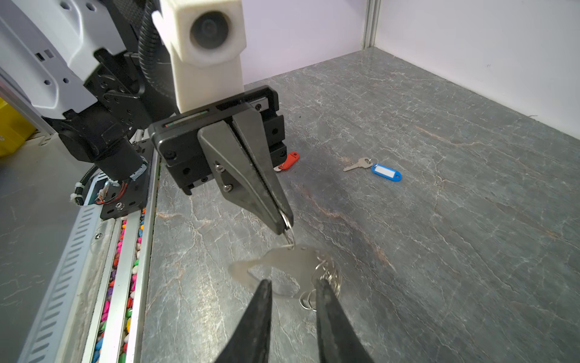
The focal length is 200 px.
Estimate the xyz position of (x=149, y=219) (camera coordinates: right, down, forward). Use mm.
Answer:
(-241, 71, 341)

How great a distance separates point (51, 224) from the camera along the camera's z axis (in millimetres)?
354

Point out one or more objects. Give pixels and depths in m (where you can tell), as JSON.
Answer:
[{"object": "orange-red-tagged key", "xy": [289, 161]}, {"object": "blue-tagged key", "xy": [384, 172], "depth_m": 0.338}, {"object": "keyring", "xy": [289, 264]}]

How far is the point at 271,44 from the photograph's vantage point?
0.639 meters

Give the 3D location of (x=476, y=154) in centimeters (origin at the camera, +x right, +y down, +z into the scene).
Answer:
(31.2, -3.2, 34.6)

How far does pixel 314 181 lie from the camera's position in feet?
1.145

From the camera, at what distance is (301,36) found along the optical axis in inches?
25.92

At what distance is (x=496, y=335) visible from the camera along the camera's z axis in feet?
0.651

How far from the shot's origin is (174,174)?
5.98 inches

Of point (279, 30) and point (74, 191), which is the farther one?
point (279, 30)

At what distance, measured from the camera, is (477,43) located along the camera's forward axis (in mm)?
458

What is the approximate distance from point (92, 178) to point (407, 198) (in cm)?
59.9

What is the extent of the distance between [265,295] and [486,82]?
2.094 ft

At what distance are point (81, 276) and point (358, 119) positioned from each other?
53.2 cm

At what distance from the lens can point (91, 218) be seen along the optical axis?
13.93 inches

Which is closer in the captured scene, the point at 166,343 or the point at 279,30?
the point at 166,343

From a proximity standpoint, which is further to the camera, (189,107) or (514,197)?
(514,197)

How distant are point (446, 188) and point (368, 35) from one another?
636mm
